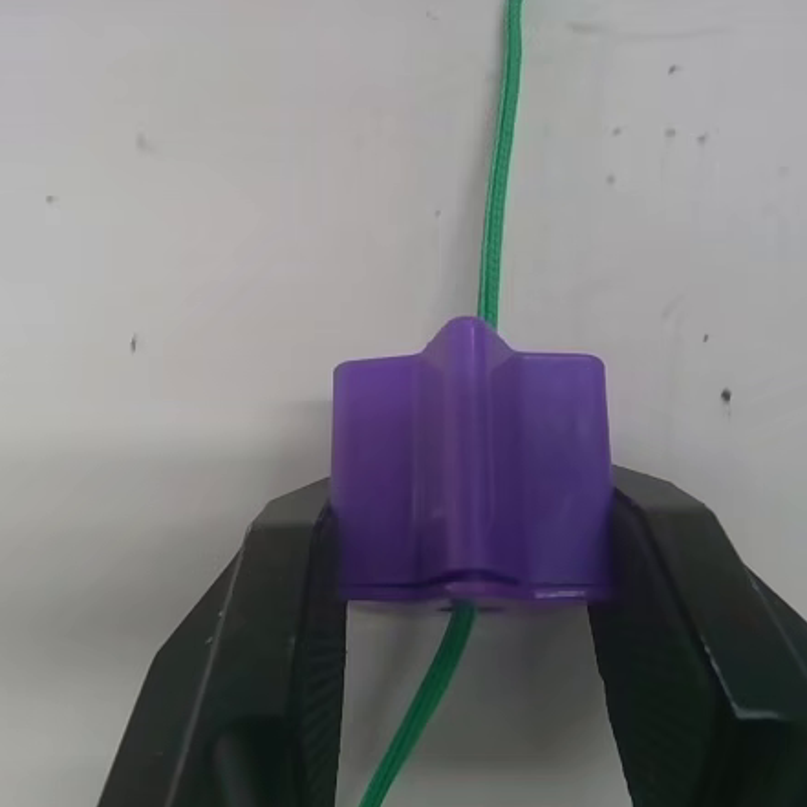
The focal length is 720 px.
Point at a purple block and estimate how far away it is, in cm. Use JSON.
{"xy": [473, 484], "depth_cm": 7.7}
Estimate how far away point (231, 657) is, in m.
0.063
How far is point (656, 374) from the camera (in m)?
0.113
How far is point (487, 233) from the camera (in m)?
0.116
